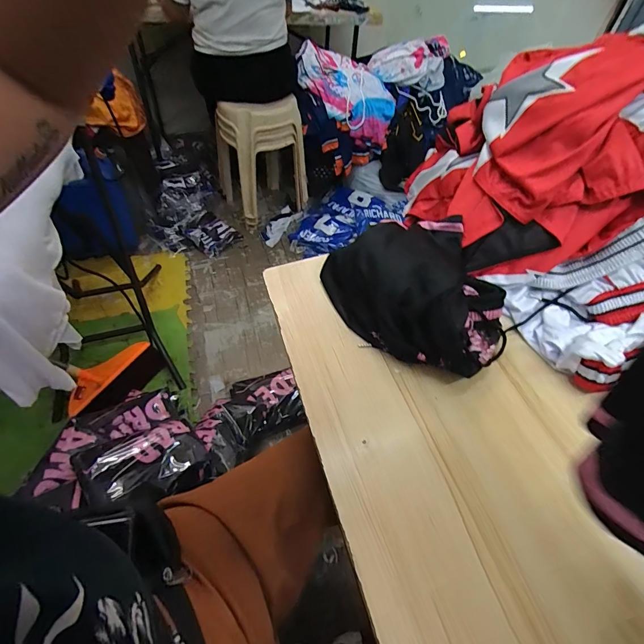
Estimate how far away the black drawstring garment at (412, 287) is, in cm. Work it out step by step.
Endpoints: (326, 292), (505, 292)
Actual size ≈ 26.6 cm
Size in the image = 505 − 326 = 179 px
Focal length ≈ 360 px
Distance from the camera = focal length × actual size / size in the image = 360 × 26.6 / 179 = 53.5 cm
